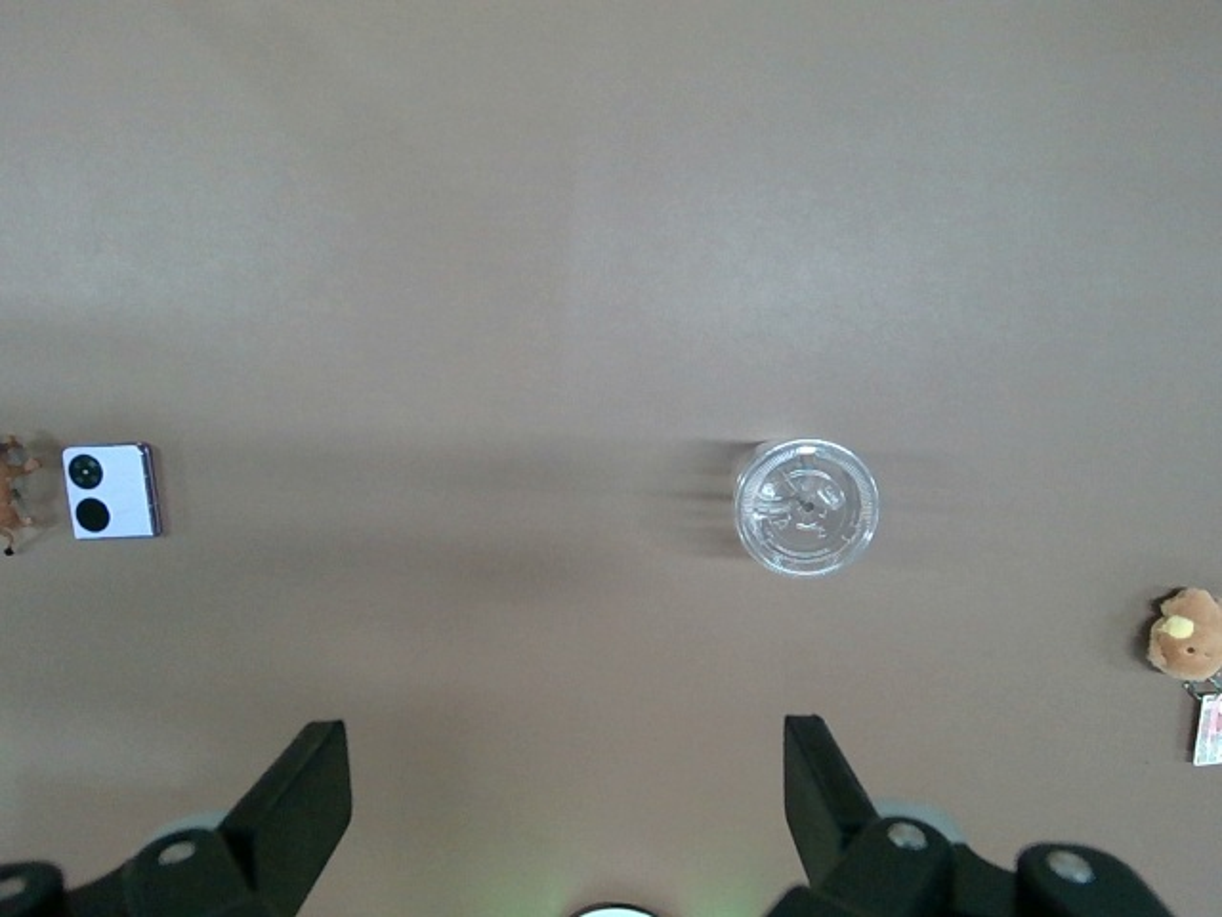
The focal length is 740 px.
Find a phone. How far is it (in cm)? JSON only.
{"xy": [111, 482], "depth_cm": 65.7}
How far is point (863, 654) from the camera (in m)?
0.671
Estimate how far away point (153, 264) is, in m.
0.650
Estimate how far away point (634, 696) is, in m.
0.689
